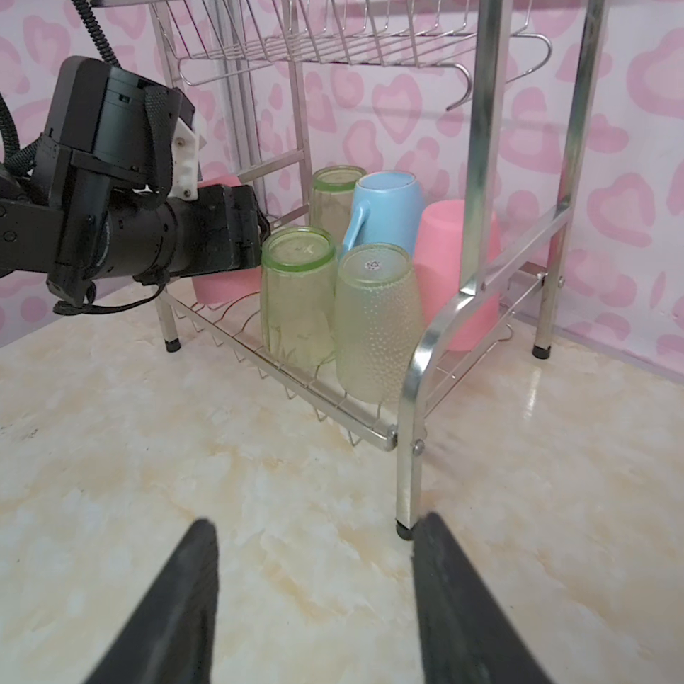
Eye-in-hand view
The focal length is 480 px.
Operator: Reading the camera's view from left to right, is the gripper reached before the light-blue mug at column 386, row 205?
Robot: yes
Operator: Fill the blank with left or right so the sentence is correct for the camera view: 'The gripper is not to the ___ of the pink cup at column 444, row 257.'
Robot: right
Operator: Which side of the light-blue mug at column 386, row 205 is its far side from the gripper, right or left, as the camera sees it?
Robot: right
